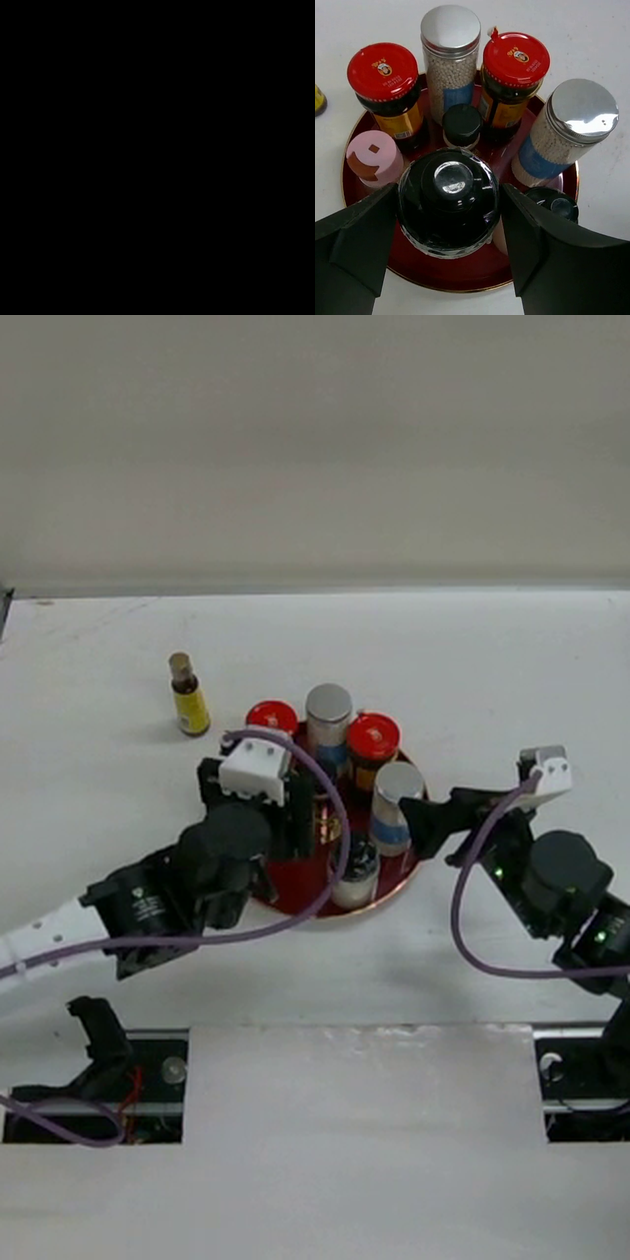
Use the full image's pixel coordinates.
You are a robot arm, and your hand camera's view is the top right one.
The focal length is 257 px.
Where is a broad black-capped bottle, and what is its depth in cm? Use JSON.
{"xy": [449, 200], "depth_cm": 11.8}
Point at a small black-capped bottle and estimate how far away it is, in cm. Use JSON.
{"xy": [462, 125], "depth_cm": 25.0}
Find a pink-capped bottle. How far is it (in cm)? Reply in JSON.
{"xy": [374, 158], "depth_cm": 23.4}
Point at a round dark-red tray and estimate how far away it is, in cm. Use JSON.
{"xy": [443, 276], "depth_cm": 29.5}
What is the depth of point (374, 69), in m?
0.237
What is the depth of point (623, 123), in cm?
38.4
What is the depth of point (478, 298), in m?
0.292
